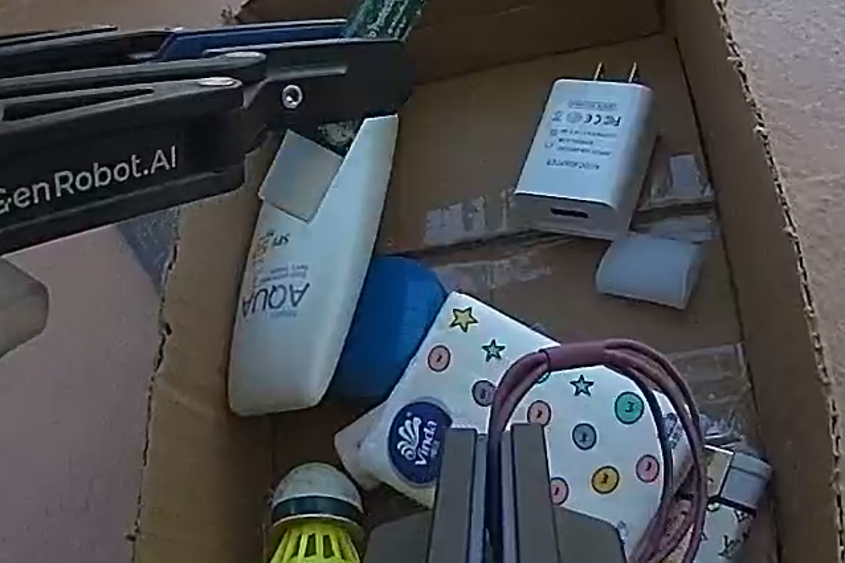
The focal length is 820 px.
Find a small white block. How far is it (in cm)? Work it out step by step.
Pixel: (648, 269)
Edge pixels: (600, 261), (699, 277)
Size in the image = √((699 - 600)² + (277 - 261)²) = 100 px
Physical size ≈ 3.2 cm
Distance = focal length · physical size / size in the image = 820 · 3.2 / 100 = 26.2 cm
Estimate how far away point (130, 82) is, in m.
0.131
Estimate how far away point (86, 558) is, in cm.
26.7
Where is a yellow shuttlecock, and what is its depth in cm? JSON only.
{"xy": [301, 545], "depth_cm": 21.1}
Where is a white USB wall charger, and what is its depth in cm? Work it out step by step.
Pixel: (587, 154)
Edge pixels: (565, 232), (608, 80)
Size in the image = √((608 - 565)² + (232 - 80)²) = 158 px
Physical size ≈ 5.2 cm
Distance = focal length · physical size / size in the image = 820 · 5.2 / 158 = 27.0 cm
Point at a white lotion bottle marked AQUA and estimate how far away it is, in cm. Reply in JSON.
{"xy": [307, 276], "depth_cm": 24.6}
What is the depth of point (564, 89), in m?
0.270
